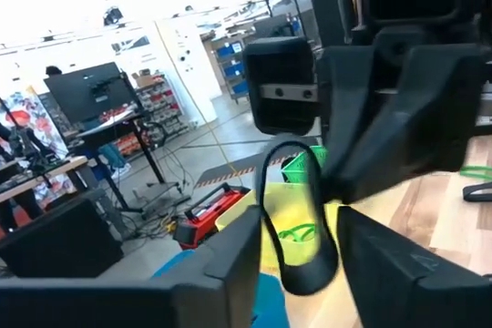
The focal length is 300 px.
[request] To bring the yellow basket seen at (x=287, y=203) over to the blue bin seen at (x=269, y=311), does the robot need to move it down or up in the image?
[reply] down
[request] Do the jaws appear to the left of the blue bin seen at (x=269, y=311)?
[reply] No
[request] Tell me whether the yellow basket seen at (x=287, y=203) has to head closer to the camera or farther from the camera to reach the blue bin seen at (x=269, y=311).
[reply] closer
